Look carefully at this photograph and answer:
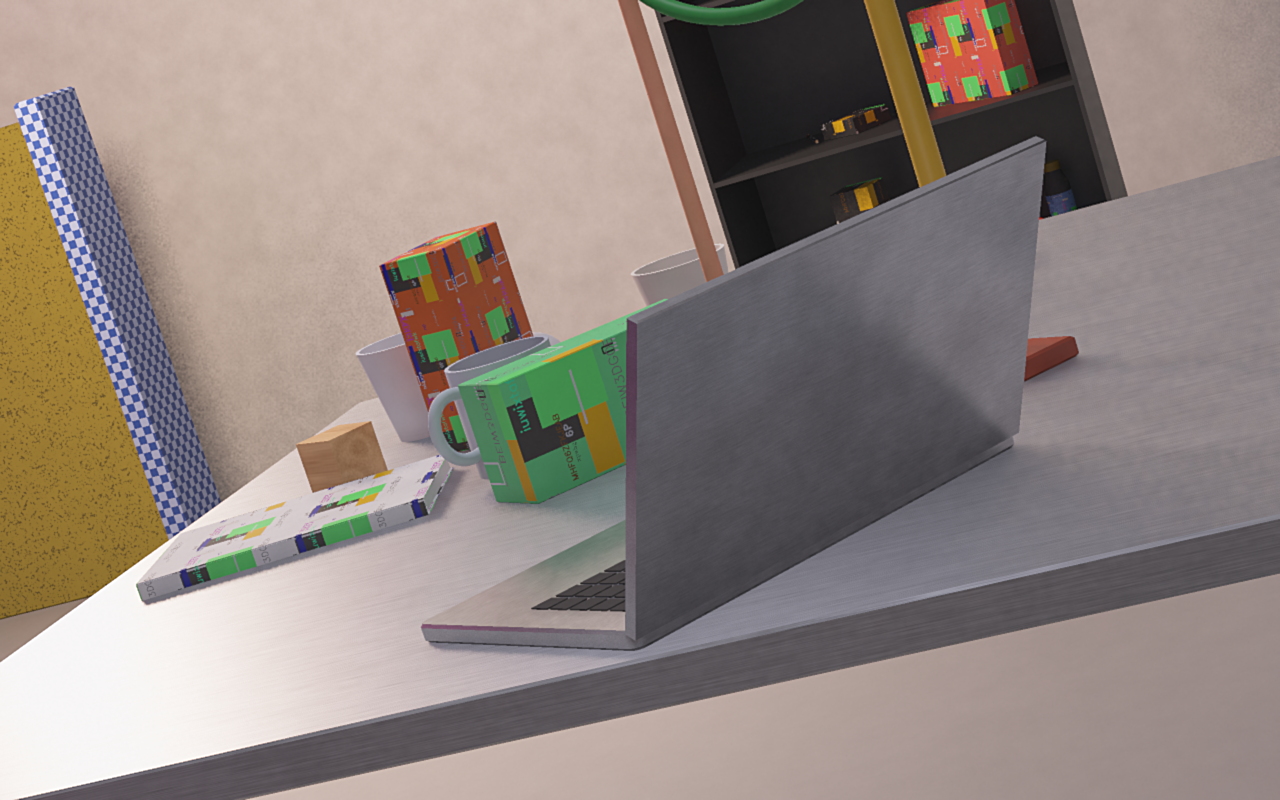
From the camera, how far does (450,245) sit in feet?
6.997

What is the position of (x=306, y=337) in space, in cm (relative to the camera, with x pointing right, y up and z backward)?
(-73.7, 13.8, -582.1)

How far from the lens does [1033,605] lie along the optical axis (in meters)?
1.335

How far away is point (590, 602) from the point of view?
4.903ft

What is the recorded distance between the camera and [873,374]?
1466mm

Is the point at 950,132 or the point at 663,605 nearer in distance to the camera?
the point at 663,605

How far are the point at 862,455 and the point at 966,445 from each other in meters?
0.098

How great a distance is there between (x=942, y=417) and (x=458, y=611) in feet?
1.020

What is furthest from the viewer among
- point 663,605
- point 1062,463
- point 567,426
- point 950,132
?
point 950,132

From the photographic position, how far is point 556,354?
189.6cm

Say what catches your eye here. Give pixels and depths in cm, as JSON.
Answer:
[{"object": "laptop", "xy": [795, 410], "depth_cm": 142.8}, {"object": "box", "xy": [454, 308], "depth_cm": 213.0}]

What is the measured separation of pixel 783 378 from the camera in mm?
1410

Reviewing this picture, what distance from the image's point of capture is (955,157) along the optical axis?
435.0 centimetres

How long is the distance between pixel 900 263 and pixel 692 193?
599 mm

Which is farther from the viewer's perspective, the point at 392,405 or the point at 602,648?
the point at 392,405

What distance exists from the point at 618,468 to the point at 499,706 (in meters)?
0.493

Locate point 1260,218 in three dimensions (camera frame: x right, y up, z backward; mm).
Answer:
(486, 142, -2063)

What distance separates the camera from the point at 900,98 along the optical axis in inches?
70.18
